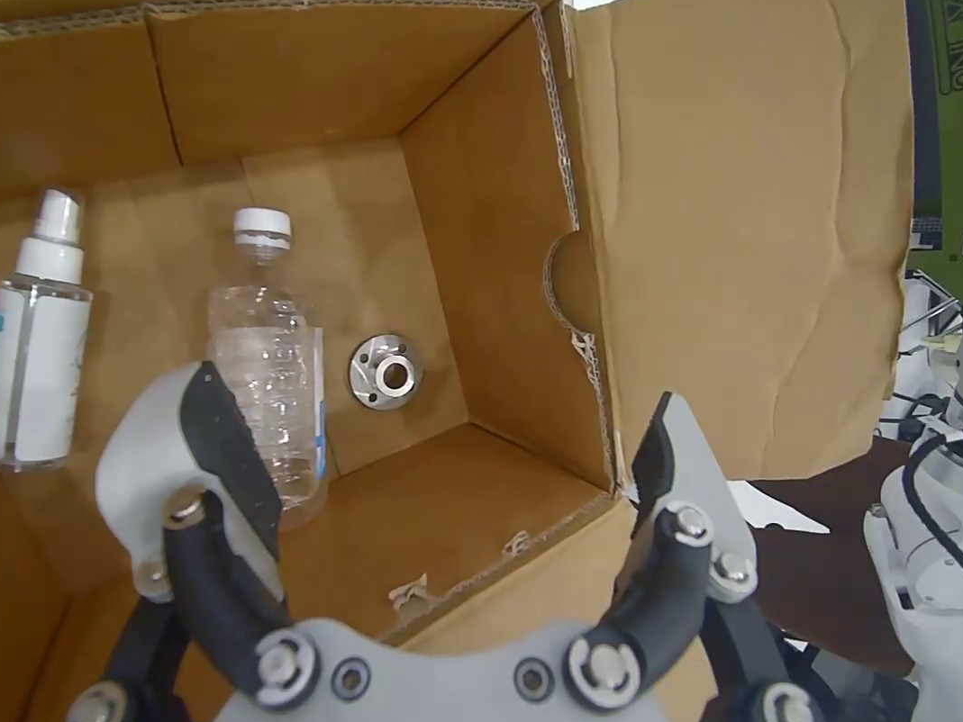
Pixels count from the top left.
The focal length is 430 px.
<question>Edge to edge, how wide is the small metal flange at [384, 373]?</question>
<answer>That'd be about 5.1cm.</answer>
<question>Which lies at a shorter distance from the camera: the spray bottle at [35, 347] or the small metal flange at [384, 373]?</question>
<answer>The spray bottle, by the look of it.</answer>
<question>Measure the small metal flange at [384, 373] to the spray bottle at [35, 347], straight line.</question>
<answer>They're about 19.5cm apart.</answer>
